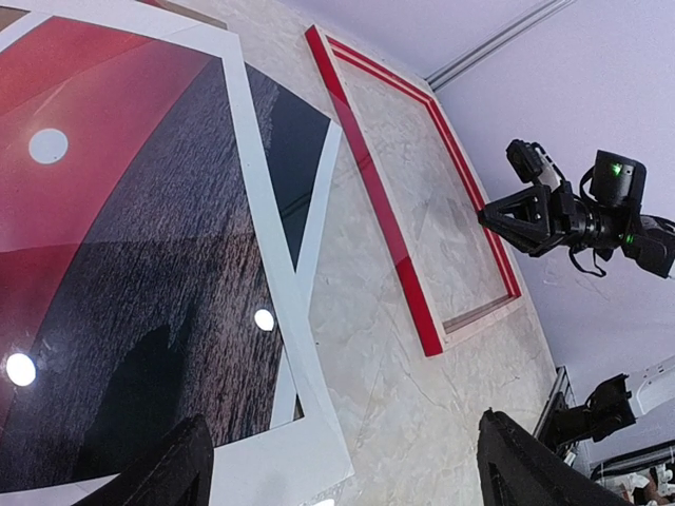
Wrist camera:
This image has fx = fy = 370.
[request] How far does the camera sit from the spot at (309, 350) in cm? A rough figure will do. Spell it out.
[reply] twenty-four centimetres
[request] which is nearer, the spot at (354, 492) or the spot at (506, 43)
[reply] the spot at (354, 492)
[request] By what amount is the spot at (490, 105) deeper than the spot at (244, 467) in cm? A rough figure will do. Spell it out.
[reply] fifty-nine centimetres
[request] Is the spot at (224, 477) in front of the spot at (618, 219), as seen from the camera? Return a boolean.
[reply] true
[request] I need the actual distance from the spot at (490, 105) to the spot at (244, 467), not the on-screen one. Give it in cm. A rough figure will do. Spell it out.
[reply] eighty-five centimetres
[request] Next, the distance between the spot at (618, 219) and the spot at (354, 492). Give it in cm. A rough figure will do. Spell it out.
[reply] forty-three centimetres
